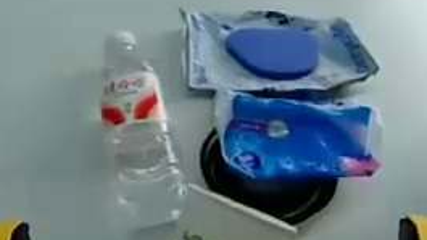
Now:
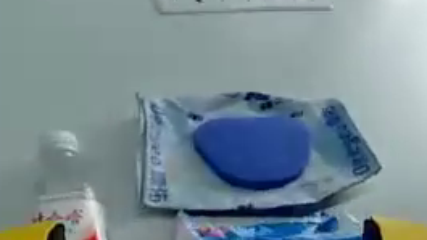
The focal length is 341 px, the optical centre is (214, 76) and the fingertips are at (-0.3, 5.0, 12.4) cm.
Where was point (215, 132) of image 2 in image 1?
[242, 38]
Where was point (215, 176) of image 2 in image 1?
[243, 68]
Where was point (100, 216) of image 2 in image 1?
[158, 84]
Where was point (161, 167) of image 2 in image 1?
[200, 61]
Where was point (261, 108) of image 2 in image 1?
[279, 23]
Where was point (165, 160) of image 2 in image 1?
[203, 56]
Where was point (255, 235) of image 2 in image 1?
[277, 103]
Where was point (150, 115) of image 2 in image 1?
[191, 24]
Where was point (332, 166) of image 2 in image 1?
[338, 65]
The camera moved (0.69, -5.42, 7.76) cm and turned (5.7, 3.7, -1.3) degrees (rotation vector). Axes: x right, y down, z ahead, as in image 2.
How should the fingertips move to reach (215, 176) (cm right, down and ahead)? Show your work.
In image 1: (243, 68)
Lens distortion: small
Without the rotation = (243, 68) rotated by (-5.7, -3.7, 1.3) degrees = (221, 102)
Disparity in y = 102 - 176 = -74 px
Pixels from centre = 102 - 76 = 26 px
Depth = (focal length * move down - pixels from centre * move ahead) / disparity = (341 * (-5.42) - 26 * 7.76) / (-74) = (-1848.22 - 201.76) / (-74) = -2049.98 / (-74) = 27.7 cm
Right of the camera: about 0.1 cm
Down from the camera: about 8.4 cm
From the fingertips = (right, down, depth) - fingertips = (0.1, 8.4, 27.7) - (-0.3, 5.0, 12.4) = (0.4, 3.4, 15.3) cm
Between the fingers? no
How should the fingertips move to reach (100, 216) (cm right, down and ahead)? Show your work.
In image 1: (158, 84)
Lens distortion: too large to triangulate
Depth by eye: about 18.9 cm
Right of the camera: about -7.0 cm
Down from the camera: about 8.6 cm
From the fingertips = (right, down, depth) - fingertips = (-7.0, 8.6, 18.9) - (-0.3, 5.0, 12.4) = (-6.7, 3.6, 6.5) cm
Between the fingers? no
